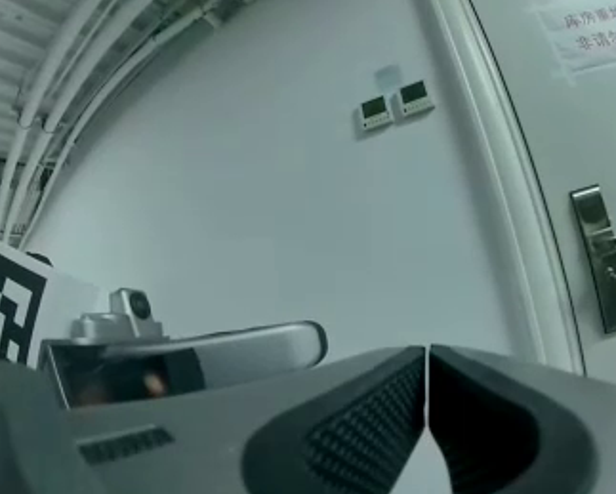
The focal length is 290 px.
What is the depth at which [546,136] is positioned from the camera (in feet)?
1.44

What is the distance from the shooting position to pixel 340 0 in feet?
2.45

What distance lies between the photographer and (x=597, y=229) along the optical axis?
0.38m

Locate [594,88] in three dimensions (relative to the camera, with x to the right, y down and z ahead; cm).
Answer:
(59.8, -35.1, 35.5)

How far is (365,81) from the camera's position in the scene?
69.4 centimetres

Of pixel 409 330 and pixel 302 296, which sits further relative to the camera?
pixel 302 296

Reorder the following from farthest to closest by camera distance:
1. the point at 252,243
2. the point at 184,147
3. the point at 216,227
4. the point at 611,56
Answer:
1. the point at 184,147
2. the point at 216,227
3. the point at 252,243
4. the point at 611,56

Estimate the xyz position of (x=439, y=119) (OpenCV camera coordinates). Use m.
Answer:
(0.291, -0.302, 0.581)

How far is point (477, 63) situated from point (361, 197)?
441mm

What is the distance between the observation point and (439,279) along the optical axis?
0.60 metres

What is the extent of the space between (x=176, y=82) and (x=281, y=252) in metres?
0.99

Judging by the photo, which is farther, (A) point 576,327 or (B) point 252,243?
(B) point 252,243

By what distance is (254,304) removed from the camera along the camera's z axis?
0.94m

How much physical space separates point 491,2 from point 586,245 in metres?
0.67

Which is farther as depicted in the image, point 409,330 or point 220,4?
point 220,4

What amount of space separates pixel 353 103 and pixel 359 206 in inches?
11.10

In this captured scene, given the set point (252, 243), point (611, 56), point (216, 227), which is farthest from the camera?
point (216, 227)

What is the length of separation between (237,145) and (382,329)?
73.0 centimetres

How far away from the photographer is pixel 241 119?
0.97 m

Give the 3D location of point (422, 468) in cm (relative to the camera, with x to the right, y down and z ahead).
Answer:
(24.5, 60.4, 64.9)

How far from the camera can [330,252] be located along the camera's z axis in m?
0.77

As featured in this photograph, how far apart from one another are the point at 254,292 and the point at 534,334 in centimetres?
77.2

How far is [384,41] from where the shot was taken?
0.66 meters
